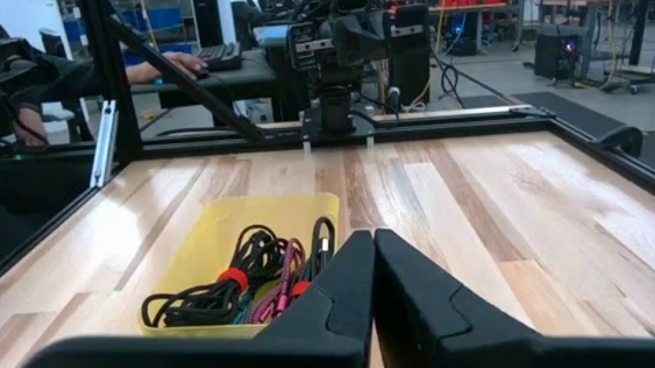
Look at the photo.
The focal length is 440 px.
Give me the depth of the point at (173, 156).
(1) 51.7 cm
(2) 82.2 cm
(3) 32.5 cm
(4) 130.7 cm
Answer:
(2) 82.2 cm
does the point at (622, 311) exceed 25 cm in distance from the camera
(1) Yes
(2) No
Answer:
(1) Yes
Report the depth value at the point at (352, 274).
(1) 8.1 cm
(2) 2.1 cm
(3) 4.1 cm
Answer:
(1) 8.1 cm
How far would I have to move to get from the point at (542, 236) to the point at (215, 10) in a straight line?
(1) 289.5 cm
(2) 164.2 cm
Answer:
(2) 164.2 cm
